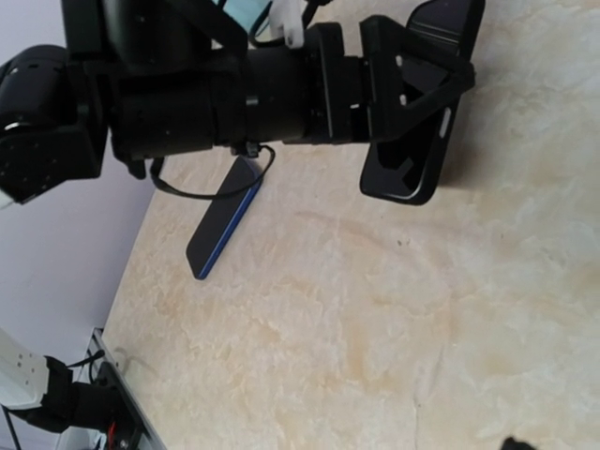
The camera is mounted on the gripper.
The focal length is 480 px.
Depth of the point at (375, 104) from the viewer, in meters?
0.242 meters.

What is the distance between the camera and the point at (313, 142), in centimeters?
28.2 centimeters.

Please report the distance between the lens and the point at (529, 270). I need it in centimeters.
26.1 centimeters.

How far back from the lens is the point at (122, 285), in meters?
0.773 meters.

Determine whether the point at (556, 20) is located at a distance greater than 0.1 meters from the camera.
Yes.

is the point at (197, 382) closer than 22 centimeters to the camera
No.

